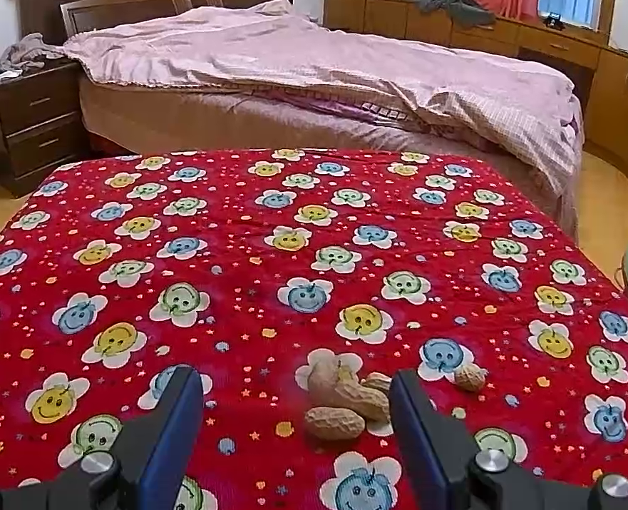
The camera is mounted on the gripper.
Input: Which has the lower depth value, the surface at column 135, row 74 or the surface at column 170, row 235?
Output: the surface at column 170, row 235
Input: If I'm looking through this camera, how far away is the peanuts located at column 343, row 400?
Output: 215 mm
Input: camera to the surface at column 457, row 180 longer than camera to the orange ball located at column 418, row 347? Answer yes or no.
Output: I don't see an orange ball.
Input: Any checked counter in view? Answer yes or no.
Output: no
Input: Locate a red-clothed counter with one point.
Output: column 236, row 250
